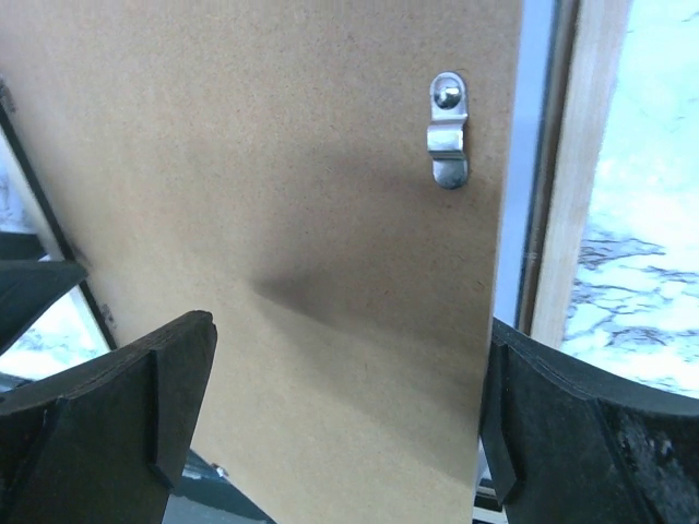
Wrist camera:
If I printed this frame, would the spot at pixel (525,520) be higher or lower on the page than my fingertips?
In the frame, the spot at pixel (525,520) appears lower than the fingertips.

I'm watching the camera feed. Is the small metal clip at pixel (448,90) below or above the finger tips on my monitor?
The small metal clip at pixel (448,90) appears above the finger tips in the camera image.

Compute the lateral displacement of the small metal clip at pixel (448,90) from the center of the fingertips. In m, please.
0.027 m right or so.

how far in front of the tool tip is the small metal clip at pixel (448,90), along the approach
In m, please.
About 0.010 m, forward only.

